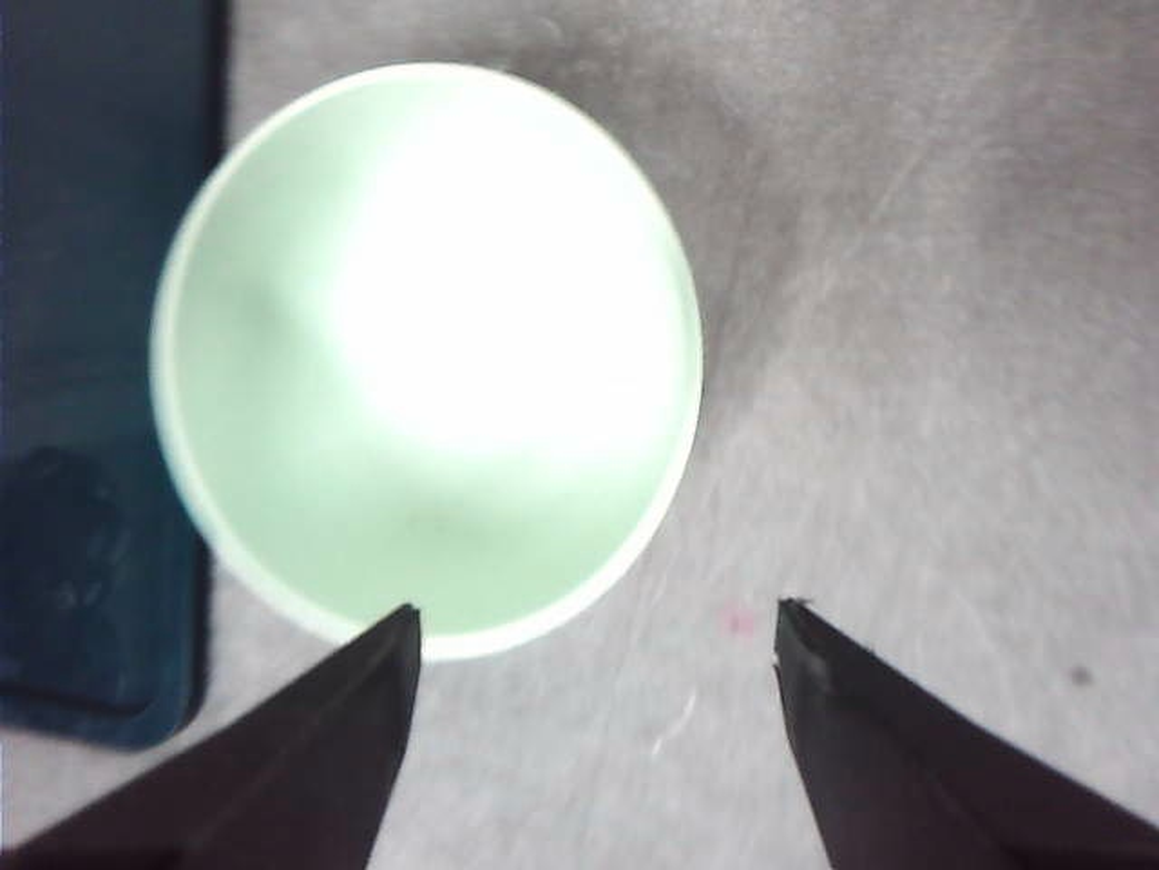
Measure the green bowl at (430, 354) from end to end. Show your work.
Physical span ≈ 14.2 cm
Endpoints: (427, 66), (427, 657)
Span in pixels = 657 - 66 = 591 px
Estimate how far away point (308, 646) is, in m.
0.267
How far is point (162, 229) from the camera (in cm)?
26.1
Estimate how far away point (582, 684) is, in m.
0.248
